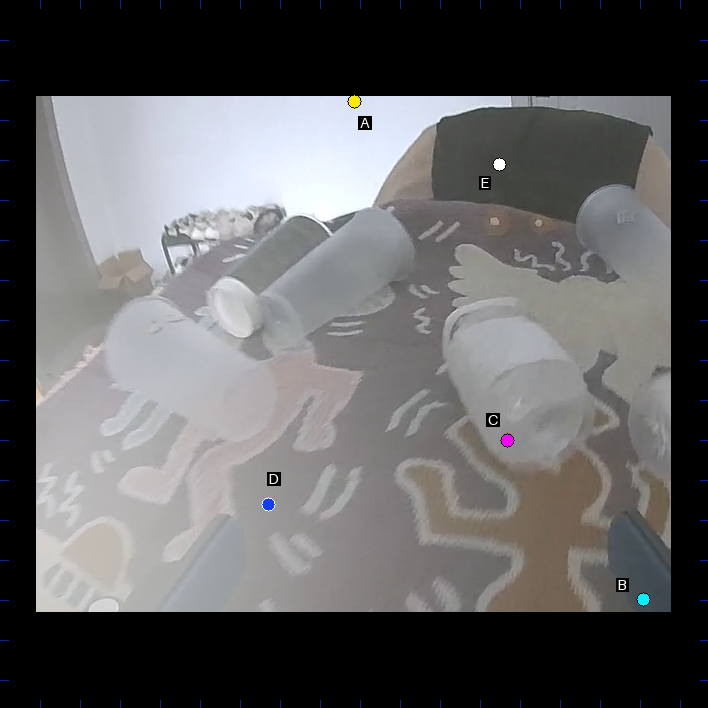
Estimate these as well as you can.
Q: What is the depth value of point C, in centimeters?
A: 23.9cm
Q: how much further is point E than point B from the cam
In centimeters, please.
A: 52.7cm
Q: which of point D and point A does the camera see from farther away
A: Point A
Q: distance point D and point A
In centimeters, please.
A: 178.6cm
